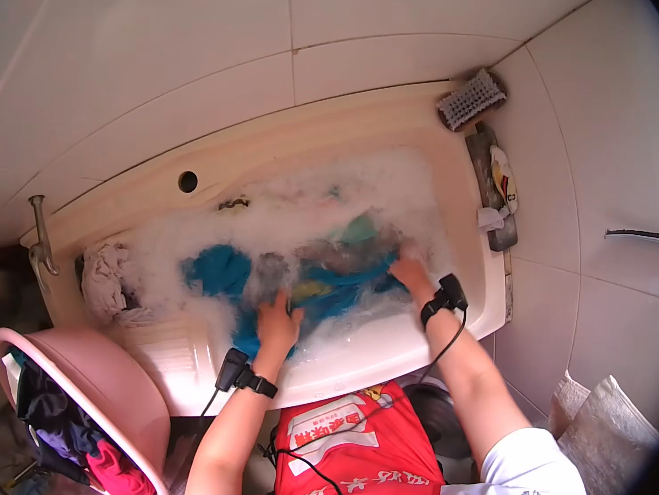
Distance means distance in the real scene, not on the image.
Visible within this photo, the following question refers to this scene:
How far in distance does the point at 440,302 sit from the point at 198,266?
43.8cm

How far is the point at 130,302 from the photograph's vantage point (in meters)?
0.45

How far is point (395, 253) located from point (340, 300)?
14.3cm

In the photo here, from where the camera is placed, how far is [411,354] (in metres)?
0.46

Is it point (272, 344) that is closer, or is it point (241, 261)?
point (272, 344)

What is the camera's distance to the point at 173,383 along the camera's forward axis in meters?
0.44

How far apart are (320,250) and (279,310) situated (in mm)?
136

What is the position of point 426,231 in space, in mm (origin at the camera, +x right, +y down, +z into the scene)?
(198, -31, 534)

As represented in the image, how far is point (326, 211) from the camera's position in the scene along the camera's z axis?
49.6 cm

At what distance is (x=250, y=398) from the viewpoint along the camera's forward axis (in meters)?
0.35

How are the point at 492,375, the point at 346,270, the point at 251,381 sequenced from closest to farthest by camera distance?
the point at 492,375 → the point at 251,381 → the point at 346,270

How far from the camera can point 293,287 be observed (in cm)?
51.6

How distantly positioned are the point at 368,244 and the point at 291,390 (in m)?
0.31

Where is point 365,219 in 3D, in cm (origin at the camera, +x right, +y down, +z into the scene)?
(7.2, -5.6, 54.4)

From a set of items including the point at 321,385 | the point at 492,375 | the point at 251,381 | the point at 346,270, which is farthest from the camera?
the point at 346,270

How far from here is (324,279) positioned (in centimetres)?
53.0

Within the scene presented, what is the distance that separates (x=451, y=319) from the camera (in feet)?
1.38

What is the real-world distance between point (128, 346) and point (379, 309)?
22.32 inches

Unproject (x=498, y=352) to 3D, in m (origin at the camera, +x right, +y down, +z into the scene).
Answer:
(0.425, 0.266, 0.550)

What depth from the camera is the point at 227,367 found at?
0.37m

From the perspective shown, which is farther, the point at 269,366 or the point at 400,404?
the point at 400,404

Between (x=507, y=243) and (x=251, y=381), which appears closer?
(x=251, y=381)

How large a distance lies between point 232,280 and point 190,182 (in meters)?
0.20
